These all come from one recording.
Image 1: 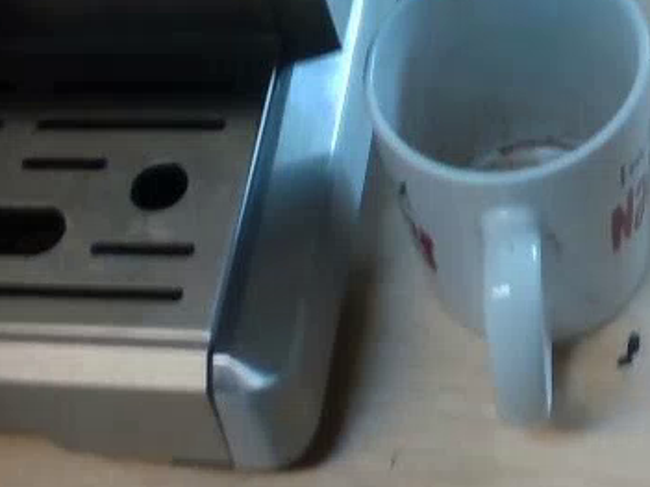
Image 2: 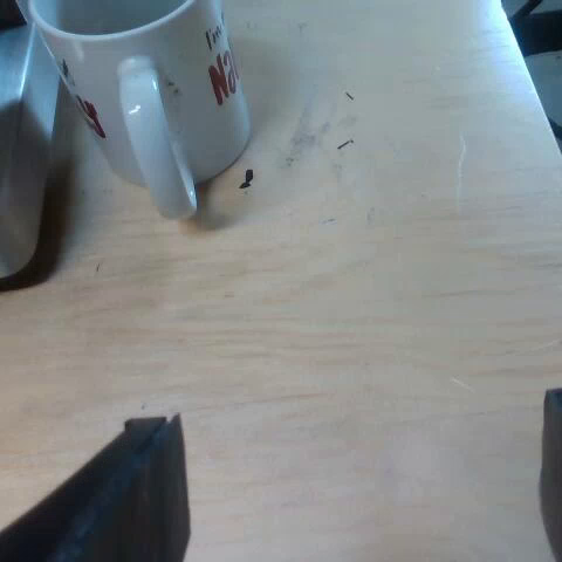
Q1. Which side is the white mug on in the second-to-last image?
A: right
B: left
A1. A

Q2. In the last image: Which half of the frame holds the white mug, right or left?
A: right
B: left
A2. B

